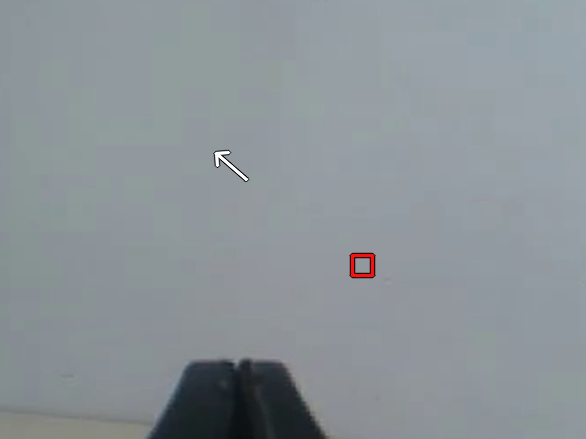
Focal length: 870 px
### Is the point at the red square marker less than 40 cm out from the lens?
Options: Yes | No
No

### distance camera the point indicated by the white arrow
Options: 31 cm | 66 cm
66 cm

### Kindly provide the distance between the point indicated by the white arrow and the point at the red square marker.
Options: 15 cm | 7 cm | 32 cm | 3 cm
15 cm

